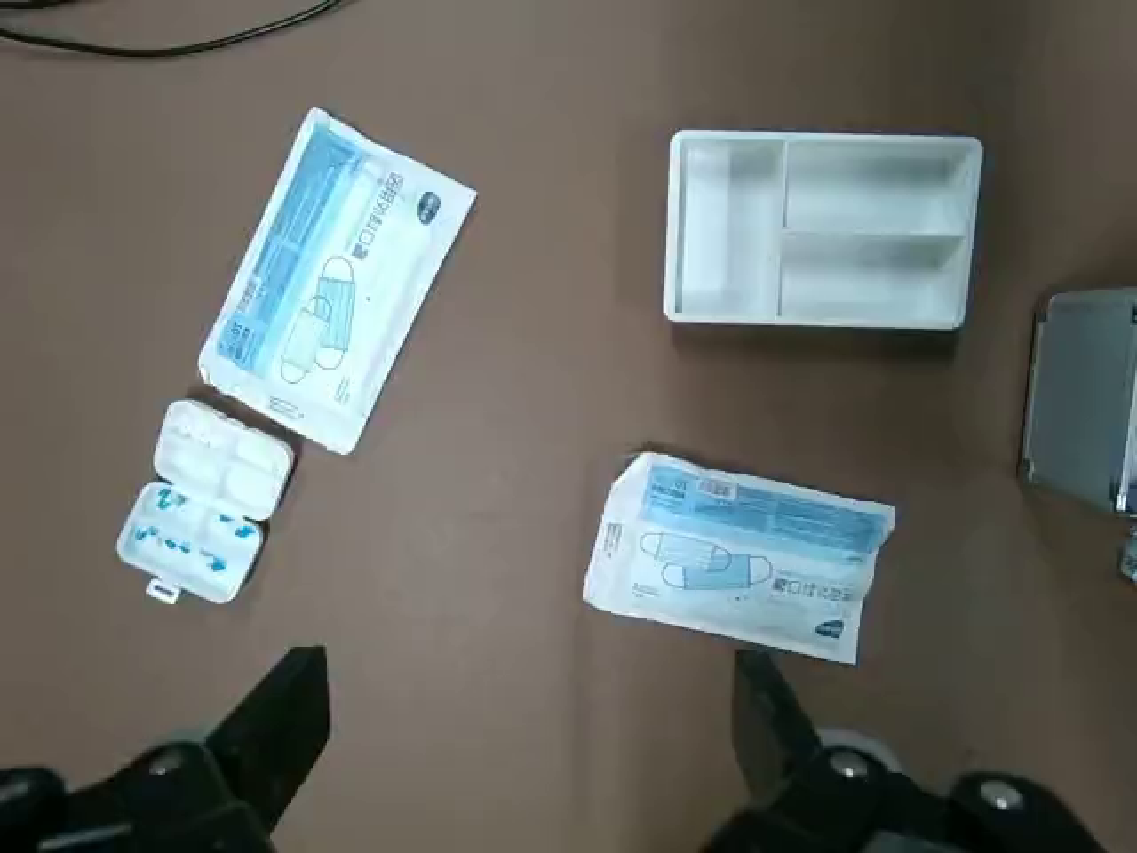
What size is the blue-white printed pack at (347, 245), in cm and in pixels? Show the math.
Real span ≈ 24.1 cm
Edges: (266, 414), (393, 152)
Span in the image = √((393 − 266)² + (414 − 152)²) = 291 px
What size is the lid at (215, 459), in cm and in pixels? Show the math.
Real span ≈ 11.2 cm
Edges: (160, 433), (281, 490)
Span in the image = √((281 − 160)² + (490 − 433)²) = 134 px
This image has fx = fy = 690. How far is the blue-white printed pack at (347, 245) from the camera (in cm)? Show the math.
Depth = focal length × real span ÷ span in the image = 690 × 24.1 ÷ 291 = 57.1 cm
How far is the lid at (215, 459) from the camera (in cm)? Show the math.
Depth = focal length × real span ÷ span in the image = 690 × 11.2 ÷ 134 = 57.7 cm
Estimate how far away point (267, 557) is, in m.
0.607
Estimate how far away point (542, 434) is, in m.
0.587
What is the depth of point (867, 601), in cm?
60.2
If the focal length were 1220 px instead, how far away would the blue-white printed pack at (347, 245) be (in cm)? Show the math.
Depth = focal length × real span ÷ span in the image = 1220 × 24.1 ÷ 291 = 101.0 cm
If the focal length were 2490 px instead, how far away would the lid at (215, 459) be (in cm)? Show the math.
Depth = focal length × real span ÷ span in the image = 2490 × 11.2 ÷ 134 = 208.1 cm
